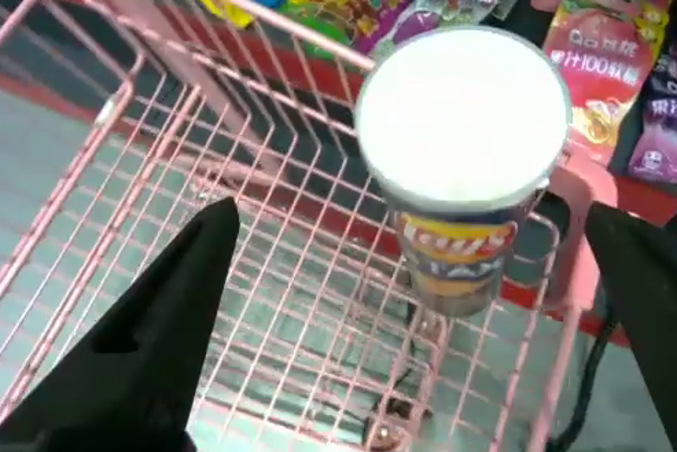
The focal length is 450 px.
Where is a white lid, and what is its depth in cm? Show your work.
Pixel: (462, 113)
Opposite edges: (354, 118), (569, 118)
Apparent size = 569 - 354 = 215 px
True size ~ 7.1 cm
Distance from the camera = focal length * true size / apparent size = 450 * 7.1 / 215 = 14.9 cm
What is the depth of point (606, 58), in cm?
46.2
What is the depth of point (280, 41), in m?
0.488
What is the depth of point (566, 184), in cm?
24.1
